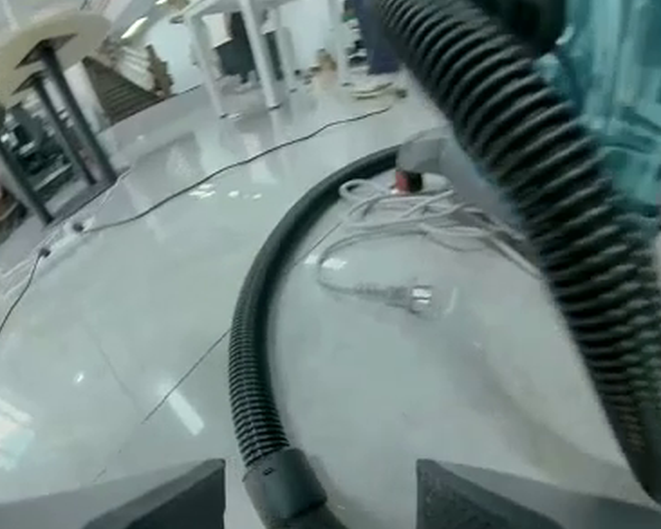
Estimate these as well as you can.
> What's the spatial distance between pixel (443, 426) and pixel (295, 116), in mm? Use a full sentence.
Pixel (443, 426) and pixel (295, 116) sit about 1321mm from each other.
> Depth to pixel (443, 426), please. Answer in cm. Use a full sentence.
From where the picture was taken, pixel (443, 426) is about 19.9cm away.
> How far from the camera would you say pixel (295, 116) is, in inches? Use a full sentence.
The distance between the lens and pixel (295, 116) is 47.7in.
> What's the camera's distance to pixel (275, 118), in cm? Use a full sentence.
The z-distance from the camera to pixel (275, 118) is 127.0cm.
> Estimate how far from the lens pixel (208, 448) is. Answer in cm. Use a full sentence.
The distance between the lens and pixel (208, 448) is 20.3cm.
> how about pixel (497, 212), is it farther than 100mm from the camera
yes
